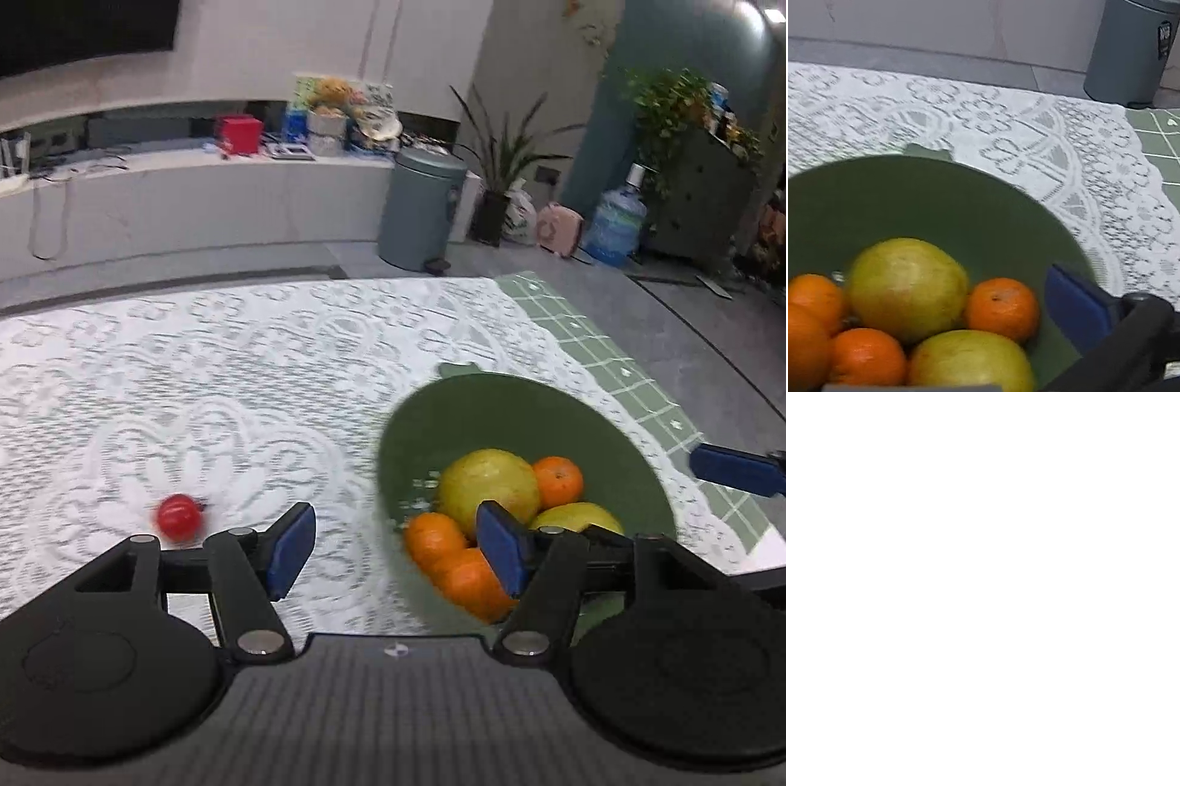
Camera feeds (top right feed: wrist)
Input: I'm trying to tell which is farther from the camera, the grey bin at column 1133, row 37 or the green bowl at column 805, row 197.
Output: The grey bin.
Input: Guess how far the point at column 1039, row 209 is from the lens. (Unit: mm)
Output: 279 mm.
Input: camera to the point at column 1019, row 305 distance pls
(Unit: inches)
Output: 10.4 in.
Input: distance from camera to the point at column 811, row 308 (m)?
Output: 0.240 m.
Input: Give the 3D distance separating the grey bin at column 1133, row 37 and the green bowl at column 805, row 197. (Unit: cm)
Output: 129.8 cm.
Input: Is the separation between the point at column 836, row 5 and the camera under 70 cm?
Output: No.
